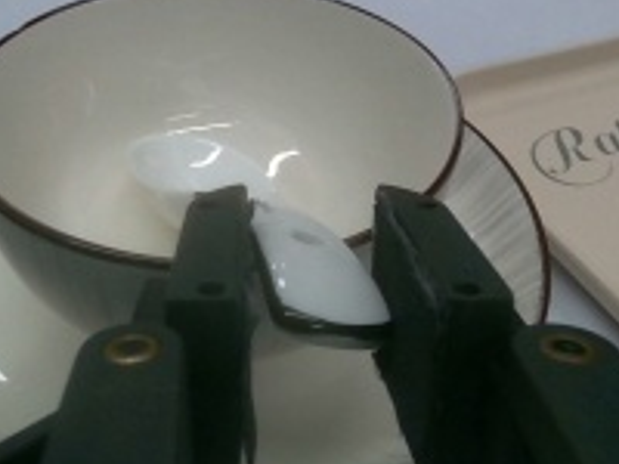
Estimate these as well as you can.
Find the spoon and give the pixel. If something is missing from the image, reply 'n/a'.
(295, 261)

What's the 3D distance point (530, 400) to point (283, 63)?
Taking depth into account, point (530, 400) and point (283, 63) are 14.9 cm apart.

